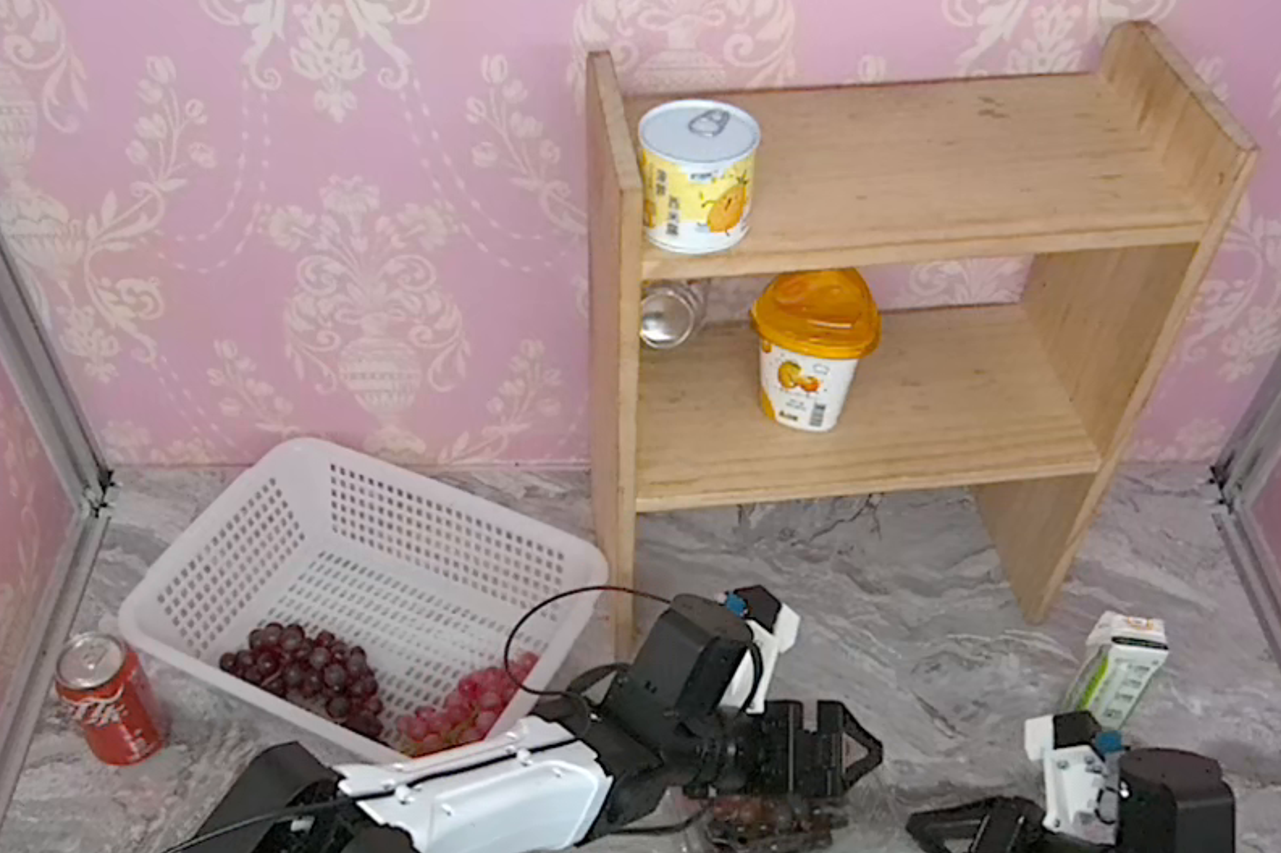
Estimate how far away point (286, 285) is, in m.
1.091
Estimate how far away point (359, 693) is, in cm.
102.1
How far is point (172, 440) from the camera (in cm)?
124.4
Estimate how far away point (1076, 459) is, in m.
0.950
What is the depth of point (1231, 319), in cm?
112.1
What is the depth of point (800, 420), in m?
0.953
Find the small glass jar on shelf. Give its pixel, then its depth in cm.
(671, 309), 96.4 cm
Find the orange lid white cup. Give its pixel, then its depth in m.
(813, 328), 0.895 m
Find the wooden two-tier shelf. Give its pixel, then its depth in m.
(958, 291), 1.095 m
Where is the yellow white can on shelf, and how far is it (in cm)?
(697, 186), 72.2 cm
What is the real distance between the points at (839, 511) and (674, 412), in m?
0.290
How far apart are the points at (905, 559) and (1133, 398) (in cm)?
31.2
